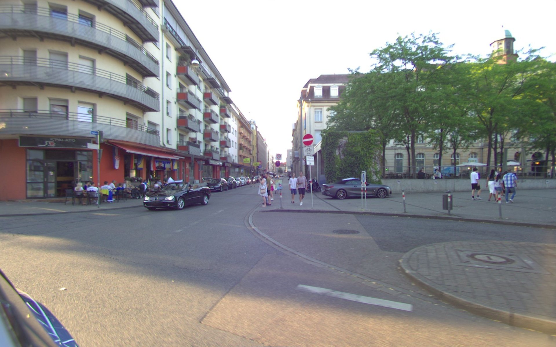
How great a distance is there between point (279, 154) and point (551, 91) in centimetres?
2204

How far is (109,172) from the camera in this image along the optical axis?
19.9 metres

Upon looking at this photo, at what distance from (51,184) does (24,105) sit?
4870mm

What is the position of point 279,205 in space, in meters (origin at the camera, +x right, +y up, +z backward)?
(0.31, -1.90, -16.90)

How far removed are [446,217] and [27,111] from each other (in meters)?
22.9

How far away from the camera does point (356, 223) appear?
394 inches

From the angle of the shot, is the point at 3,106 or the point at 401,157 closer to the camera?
the point at 3,106

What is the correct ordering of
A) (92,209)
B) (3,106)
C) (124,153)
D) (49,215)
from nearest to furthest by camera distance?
(49,215)
(92,209)
(3,106)
(124,153)

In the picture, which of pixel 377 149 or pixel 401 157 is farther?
pixel 401 157

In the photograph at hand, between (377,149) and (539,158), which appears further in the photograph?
(539,158)

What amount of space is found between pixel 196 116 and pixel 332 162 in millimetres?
22273

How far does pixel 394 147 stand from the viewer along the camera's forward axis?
6131 centimetres

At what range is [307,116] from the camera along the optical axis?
62.1 meters

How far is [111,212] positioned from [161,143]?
1405cm

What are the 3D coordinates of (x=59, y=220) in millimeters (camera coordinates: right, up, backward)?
(-7805, -1711, -10548)

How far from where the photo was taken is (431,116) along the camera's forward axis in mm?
22380

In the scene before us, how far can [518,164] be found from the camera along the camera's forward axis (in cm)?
5415

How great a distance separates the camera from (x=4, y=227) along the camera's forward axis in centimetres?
903

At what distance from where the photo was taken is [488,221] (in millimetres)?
10032

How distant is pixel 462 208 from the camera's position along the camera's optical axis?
13.4m

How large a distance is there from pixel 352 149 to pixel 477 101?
1073cm

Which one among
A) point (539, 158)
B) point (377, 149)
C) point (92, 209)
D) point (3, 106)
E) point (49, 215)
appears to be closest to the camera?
point (49, 215)

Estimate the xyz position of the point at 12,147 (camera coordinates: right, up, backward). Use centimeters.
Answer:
(-1541, 143, -1705)
